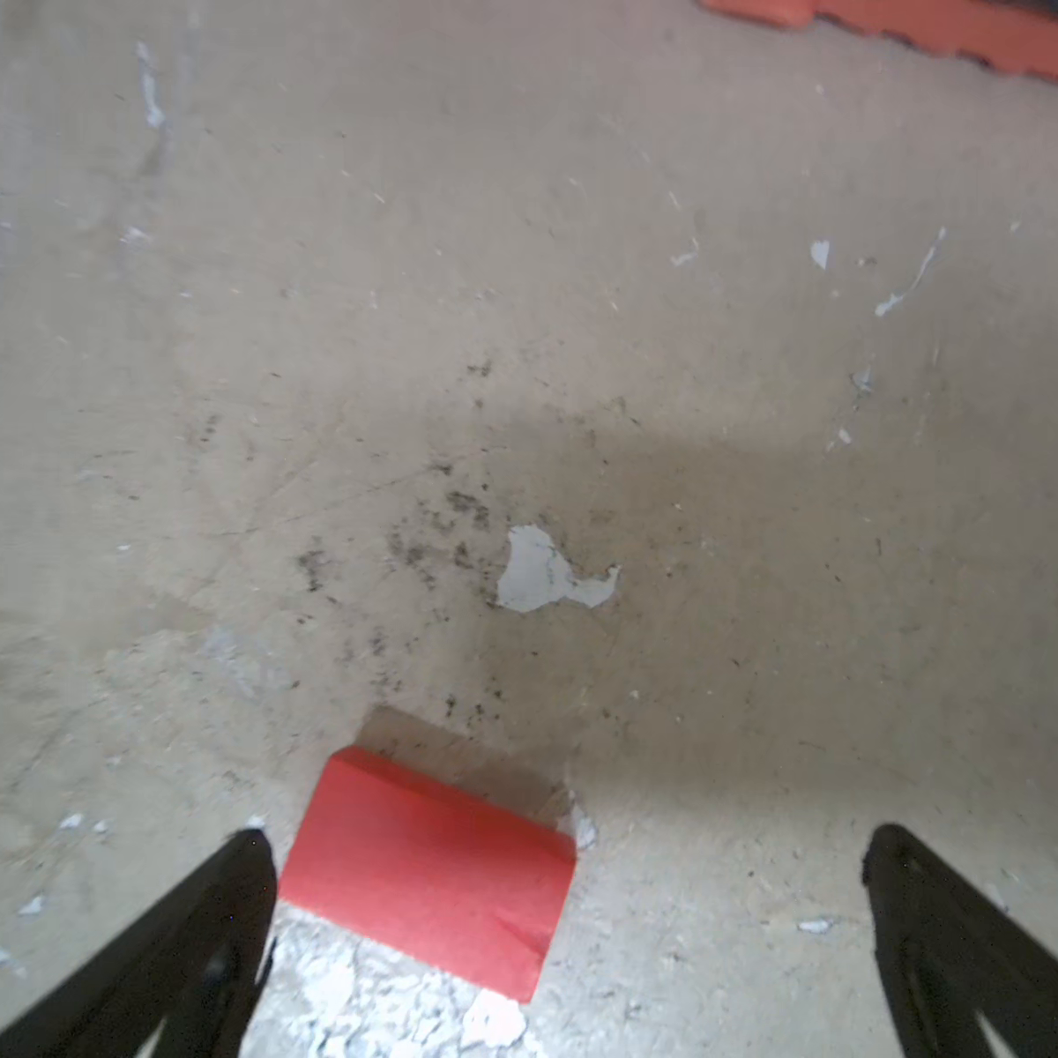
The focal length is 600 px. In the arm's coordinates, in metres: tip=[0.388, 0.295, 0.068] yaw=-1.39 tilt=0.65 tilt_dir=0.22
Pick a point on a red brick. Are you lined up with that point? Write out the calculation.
Red brick: pixel (426, 871)
Going straight down, the gripper lands at: (566, 786)
Gap right in the picture ~ -0.031 m
Gap up in the picture ~ -0.014 m
Picture right, in the arm's axes = (cos(yaw), sin(yaw)) = (cos(-1.39), sin(-1.39)) = (0.180, -0.984)
Picture up, in the arm's axes = (-sin(yaw), cos(yaw)) = (0.984, 0.180)
Move = gap right * picture right + gap up * picture up = -0.031 * (0.180, -0.984) + (-0.014) * (0.984, 0.180) = (-0.019, 0.028) m
New position = tip + move = (0.388, 0.295) + (-0.019, 0.028) = (0.369, 0.323) m
Length of the move = sqrt((-0.019)**2 + 0.028**2) = 0.034 m
Lined up (within 0.02 m)? 0.034 >= 0.02, so no
